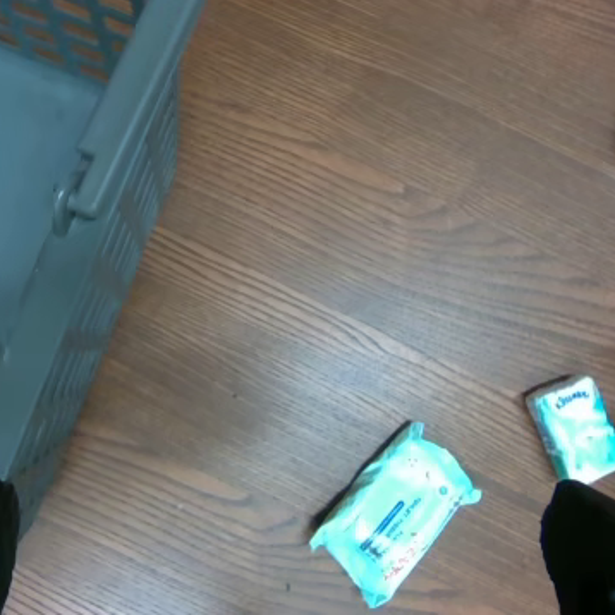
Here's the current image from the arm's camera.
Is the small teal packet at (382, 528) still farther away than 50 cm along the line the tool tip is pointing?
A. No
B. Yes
A.
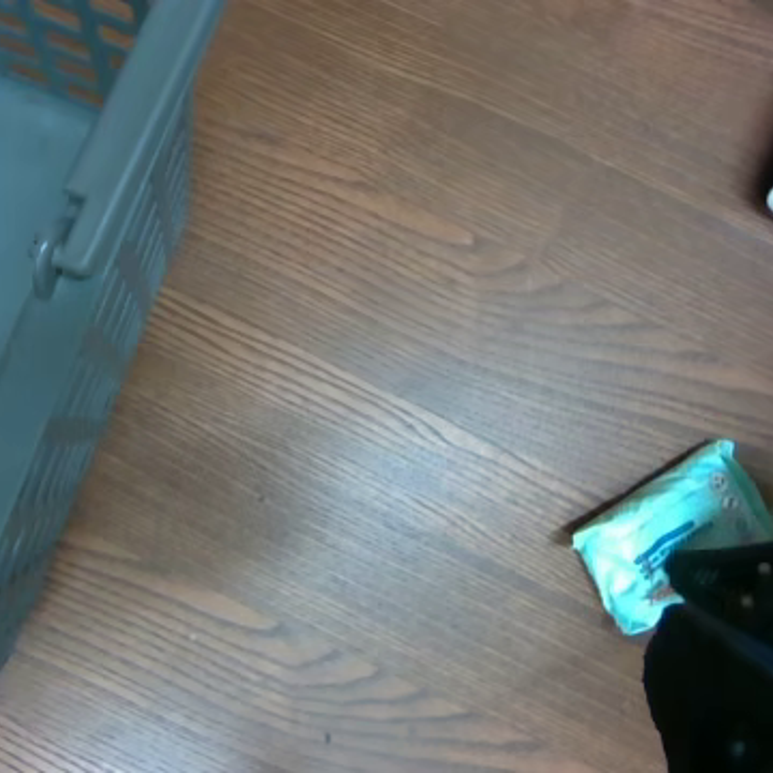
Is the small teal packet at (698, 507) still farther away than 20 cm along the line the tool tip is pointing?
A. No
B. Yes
B.
